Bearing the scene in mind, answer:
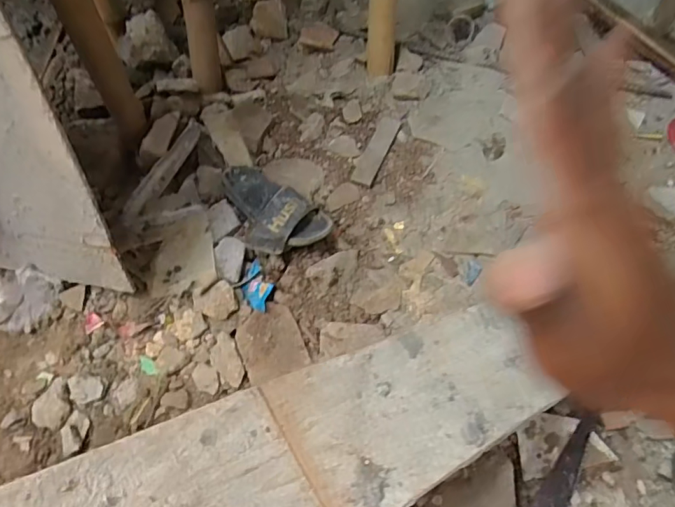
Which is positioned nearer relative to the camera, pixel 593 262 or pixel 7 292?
pixel 593 262

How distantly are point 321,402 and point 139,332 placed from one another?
0.46 meters

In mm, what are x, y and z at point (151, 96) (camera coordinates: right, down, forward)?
(-438, -370, 1130)

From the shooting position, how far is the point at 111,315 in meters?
0.84

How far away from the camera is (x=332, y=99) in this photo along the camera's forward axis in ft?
3.71

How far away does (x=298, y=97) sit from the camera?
1152mm

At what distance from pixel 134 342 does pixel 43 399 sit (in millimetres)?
155

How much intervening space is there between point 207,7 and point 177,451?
3.146ft

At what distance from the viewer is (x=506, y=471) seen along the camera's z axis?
2.388 feet

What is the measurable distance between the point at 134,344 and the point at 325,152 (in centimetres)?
54.8

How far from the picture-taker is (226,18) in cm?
128.7

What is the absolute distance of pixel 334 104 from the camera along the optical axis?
1.12m

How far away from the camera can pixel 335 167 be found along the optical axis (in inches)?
40.46

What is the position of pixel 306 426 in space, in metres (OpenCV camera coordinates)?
(-0.031, 0.174, 0.482)

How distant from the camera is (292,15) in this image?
1.32 m

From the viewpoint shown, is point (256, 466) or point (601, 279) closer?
point (601, 279)

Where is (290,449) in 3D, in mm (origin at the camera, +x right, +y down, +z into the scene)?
(-45, 188, 457)

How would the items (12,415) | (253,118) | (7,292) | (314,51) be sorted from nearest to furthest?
1. (12,415)
2. (7,292)
3. (253,118)
4. (314,51)

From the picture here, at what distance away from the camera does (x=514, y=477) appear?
72.5 centimetres

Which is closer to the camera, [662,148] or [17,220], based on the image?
[17,220]

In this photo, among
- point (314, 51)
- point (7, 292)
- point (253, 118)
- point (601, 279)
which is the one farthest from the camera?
point (314, 51)

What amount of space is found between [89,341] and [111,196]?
328 millimetres

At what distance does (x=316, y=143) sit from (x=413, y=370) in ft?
2.13
